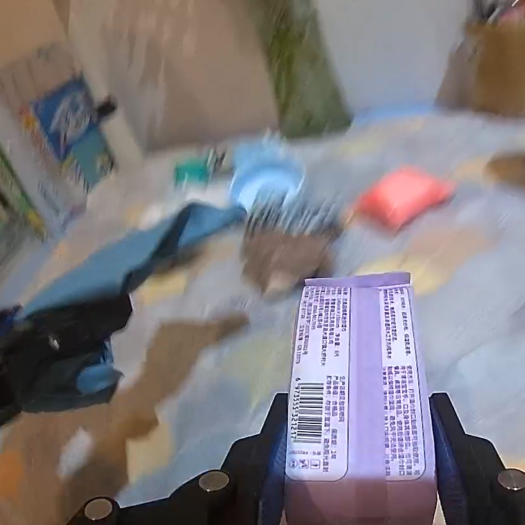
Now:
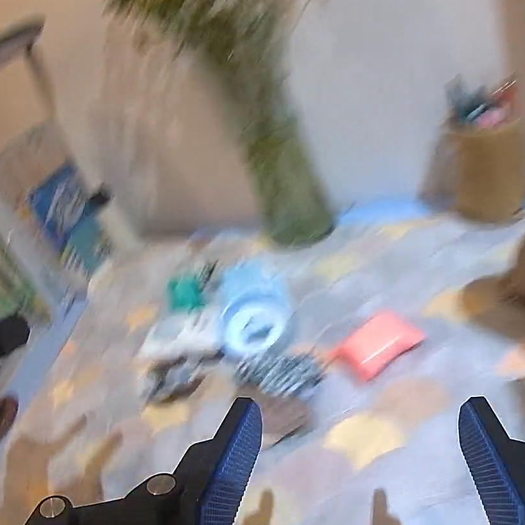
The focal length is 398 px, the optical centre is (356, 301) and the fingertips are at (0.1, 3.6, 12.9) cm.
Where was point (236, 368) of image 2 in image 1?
[246, 224]
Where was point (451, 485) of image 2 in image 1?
[505, 321]
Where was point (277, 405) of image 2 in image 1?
[294, 238]
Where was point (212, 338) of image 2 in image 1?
[221, 201]
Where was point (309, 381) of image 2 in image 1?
[328, 230]
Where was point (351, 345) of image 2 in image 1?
[375, 193]
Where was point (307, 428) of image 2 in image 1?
[326, 272]
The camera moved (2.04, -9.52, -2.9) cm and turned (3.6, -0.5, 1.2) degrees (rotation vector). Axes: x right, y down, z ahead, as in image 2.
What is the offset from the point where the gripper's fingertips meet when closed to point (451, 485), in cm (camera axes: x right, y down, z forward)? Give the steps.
In image 1: (505, 321)
Lens distortion: too large to triangulate
Depth: about 22.9 cm
Right of the camera: about 6.1 cm
Down from the camera: about 11.7 cm
From the fingertips = (right, down, depth) - fingertips = (6.1, 11.7, 22.9) - (0.1, 3.6, 12.9) = (6.0, 8.1, 10.0) cm
Between the fingers? no
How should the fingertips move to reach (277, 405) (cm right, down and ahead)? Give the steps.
In image 1: (294, 238)
Lens distortion: small
Corrected for the turn = (294, 238) rotated by (-3.6, 0.5, -1.2) degrees = (297, 265)
Parallax in y = 265 - 405 = -140 px
Pixels from centre = 265 - 301 = -36 px
Depth = (focal length * move down - pixels from centre * move ahead) / parallax = (398 * (-9.52) - (-36) * (-2.9)) / (-140) = (-3788.96 - 104.4) / (-140) = -3893.36 / (-140) = 27.8 cm
Right of the camera: about -5.8 cm
Down from the camera: about 7.5 cm
From the fingertips = (right, down, depth) - fingertips = (-5.8, 7.5, 27.8) - (0.1, 3.6, 12.9) = (-5.9, 3.9, 14.9) cm
Between the fingers? no
